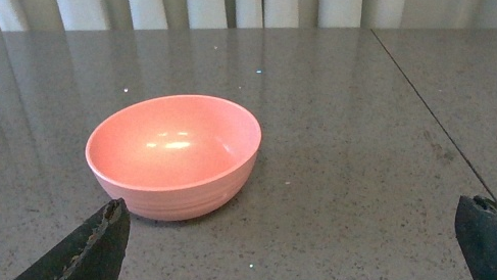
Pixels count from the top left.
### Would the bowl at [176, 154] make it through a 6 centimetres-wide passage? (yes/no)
No

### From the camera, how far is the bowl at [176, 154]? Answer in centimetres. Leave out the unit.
37.8

